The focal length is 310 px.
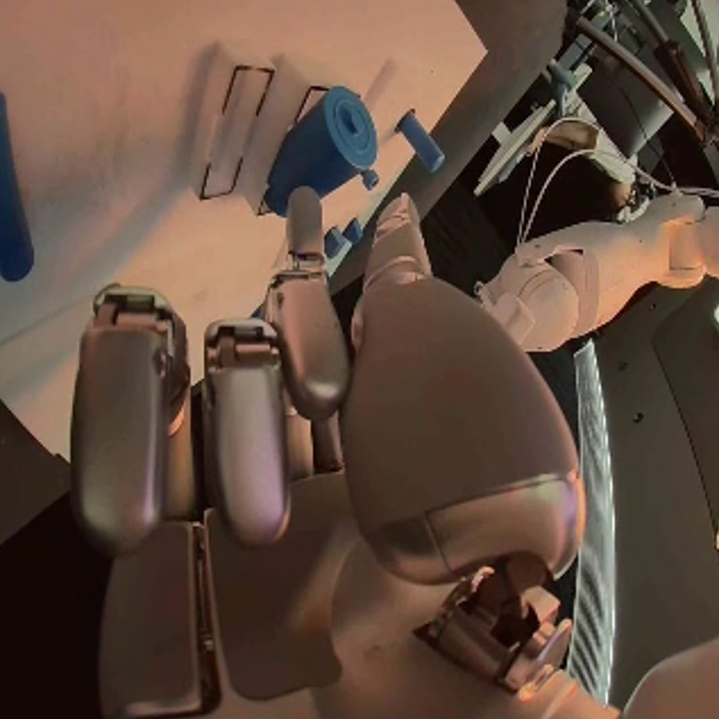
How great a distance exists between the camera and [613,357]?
214.0cm

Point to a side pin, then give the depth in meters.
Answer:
(423, 144), 0.202 meters

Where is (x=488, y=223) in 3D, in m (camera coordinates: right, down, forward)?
(1.063, -0.858, 2.224)

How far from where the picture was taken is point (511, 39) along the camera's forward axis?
0.791ft

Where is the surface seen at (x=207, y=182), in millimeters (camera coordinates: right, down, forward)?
(-67, -59, 112)

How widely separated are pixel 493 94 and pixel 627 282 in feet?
0.960

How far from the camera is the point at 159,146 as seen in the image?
0.294 feet

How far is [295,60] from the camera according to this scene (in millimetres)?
104

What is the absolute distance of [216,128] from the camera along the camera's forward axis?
9.3 cm

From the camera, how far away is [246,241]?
199 mm

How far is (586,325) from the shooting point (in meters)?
0.319

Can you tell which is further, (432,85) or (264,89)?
(432,85)

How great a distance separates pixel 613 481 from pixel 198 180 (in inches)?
96.60

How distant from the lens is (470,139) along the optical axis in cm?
45.8

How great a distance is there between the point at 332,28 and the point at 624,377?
2.828 m

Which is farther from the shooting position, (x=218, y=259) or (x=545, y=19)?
(x=545, y=19)

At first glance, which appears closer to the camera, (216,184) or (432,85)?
(216,184)

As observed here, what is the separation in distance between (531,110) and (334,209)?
1.570m
